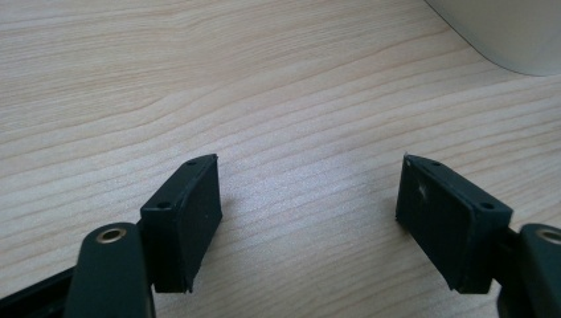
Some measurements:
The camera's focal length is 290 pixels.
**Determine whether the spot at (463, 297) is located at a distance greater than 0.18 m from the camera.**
No

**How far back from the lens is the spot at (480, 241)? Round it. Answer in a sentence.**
Relative to the camera, the spot at (480, 241) sits at a depth of 0.07 m.

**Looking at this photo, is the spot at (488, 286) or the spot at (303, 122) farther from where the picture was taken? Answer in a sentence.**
From the camera's viewpoint, the farther of the spot at (488, 286) and the spot at (303, 122) is the spot at (303, 122).

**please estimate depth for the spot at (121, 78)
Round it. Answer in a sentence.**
Relative to the camera, the spot at (121, 78) sits at a depth of 0.17 m.

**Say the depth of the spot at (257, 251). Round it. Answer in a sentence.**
In this image, the depth of the spot at (257, 251) is roughly 0.13 m.

